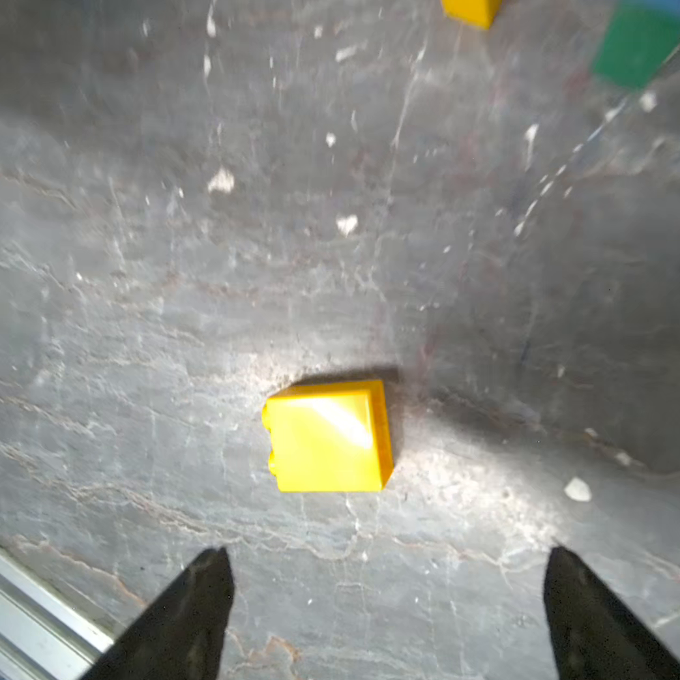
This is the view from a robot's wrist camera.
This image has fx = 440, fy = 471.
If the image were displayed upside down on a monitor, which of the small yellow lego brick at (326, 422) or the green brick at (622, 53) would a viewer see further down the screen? The green brick
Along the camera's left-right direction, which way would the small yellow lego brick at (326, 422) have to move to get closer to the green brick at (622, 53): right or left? Right
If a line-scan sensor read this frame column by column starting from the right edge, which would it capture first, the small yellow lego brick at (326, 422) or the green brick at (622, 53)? The green brick
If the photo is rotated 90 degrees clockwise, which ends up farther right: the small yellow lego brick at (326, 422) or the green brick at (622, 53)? The green brick
